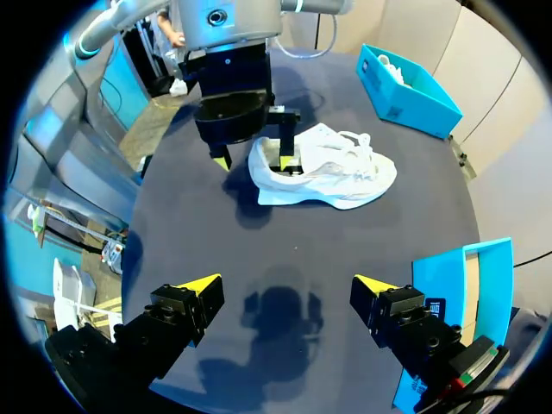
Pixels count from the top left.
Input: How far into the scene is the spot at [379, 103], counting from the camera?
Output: ~428 mm
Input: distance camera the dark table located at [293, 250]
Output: ~312 mm
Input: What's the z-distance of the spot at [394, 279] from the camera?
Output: ~291 mm
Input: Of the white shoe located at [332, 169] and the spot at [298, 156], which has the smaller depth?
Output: the white shoe located at [332, 169]
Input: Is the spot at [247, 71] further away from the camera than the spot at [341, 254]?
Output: no
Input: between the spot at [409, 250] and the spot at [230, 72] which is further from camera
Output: the spot at [409, 250]
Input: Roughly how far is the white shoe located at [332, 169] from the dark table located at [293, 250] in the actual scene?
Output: ~152 mm
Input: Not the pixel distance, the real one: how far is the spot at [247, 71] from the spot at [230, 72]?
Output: ~17 mm
